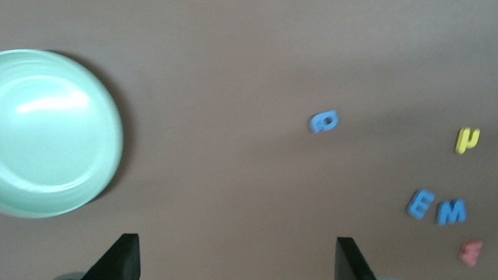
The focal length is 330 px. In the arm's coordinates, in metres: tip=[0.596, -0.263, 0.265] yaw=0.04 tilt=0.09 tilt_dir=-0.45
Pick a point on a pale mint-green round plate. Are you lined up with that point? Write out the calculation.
Pale mint-green round plate: at (52, 127)
Going straight down, the gripper lands at: (233, 147)
Offset right in the image ≈ -0.221 m
Offset up in the image ≈ 0.035 m
Image right, in the arm's axes = (cos(yaw), sin(yaw)) = (cos(0.04), sin(0.04)) = (0.999, 0.040)
Image up, in the arm's axes = (-sin(yaw), cos(yaw)) = (-0.040, 0.999)
Move = offset right · image right + offset up · image up = -0.221 · (0.999, 0.040) + 0.035 · (-0.040, 0.999) = (-0.222, 0.026) m
New position = tip + move = (0.596, -0.263) + (-0.222, 0.026) = (0.374, -0.237) m
Distance to move = √((-0.222)² + 0.026²) = 0.224 m
Lined up (within 0.02 m)? 0.224 ≥ 0.02, so no
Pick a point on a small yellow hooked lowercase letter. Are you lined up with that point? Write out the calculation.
Small yellow hooked lowercase letter: at (467, 140)
Going straight down, the gripper lands at: (233, 147)
Offset right in the image ≈ 0.322 m
Offset up in the image ≈ -0.002 m
Image right, in the arm's axes = (cos(yaw), sin(yaw)) = (cos(0.04), sin(0.04)) = (0.999, 0.040)
Image up, in the arm's axes = (-sin(yaw), cos(yaw)) = (-0.040, 0.999)
Move = offset right · image right + offset up · image up = 0.322 · (0.999, 0.040) + (-0.002) · (-0.040, 0.999) = (0.322, 0.011) m
New position = tip + move = (0.596, -0.263) + (0.322, 0.011) = (0.918, -0.252) m
Distance to move = √(0.322² + 0.011²) = 0.322 m
Lined up (within 0.02 m)? 0.322 ≥ 0.02, so no
